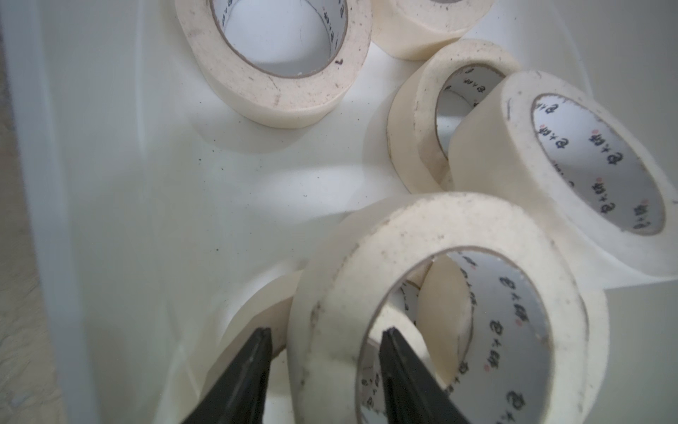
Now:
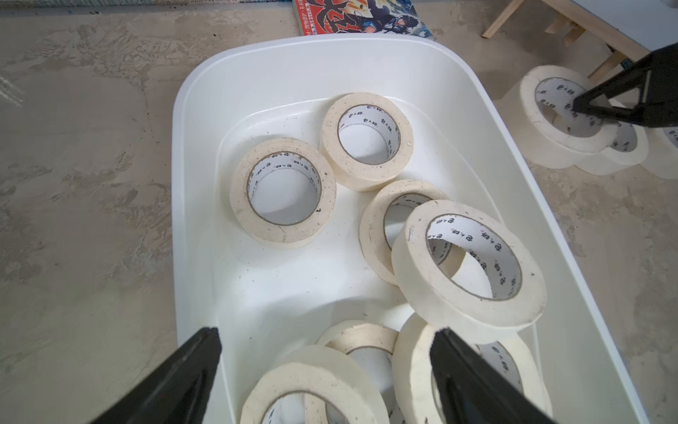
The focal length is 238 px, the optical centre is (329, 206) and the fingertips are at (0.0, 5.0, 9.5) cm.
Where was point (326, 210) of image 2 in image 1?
[351, 65]
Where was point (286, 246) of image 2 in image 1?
[279, 120]
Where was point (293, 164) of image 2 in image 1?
out of view
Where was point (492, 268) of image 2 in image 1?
[587, 189]
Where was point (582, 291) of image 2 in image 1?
out of view
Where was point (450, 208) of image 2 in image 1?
[557, 87]
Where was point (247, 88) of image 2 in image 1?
out of view
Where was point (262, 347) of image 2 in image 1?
[233, 264]
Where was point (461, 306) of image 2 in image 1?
[597, 236]
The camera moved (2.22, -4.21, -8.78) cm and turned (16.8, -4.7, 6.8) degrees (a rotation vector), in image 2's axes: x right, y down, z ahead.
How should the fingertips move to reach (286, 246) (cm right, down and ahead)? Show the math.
Same point in image 1: (279, 120)
Lens distortion: small, but non-square pixels can throw off triangulation
Depth by eye: about 24.2 cm
Right of the camera: about -4.3 cm
Down from the camera: about 3.9 cm
Offset = (right, down, depth) - fingertips = (-4.3, 3.9, 24.2) - (0.0, 5.0, 9.5) = (-4.3, -1.1, 14.7) cm
Between the fingers? no
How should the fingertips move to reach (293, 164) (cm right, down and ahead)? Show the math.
Same point in image 1: out of view, so can't triangulate
Depth by eye: about 28.4 cm
Right of the camera: about -4.3 cm
Down from the camera: about -4.6 cm
Offset = (right, down, depth) - fingertips = (-4.3, -4.6, 28.4) - (0.0, 5.0, 9.5) = (-4.3, -9.6, 18.9) cm
Between the fingers? no
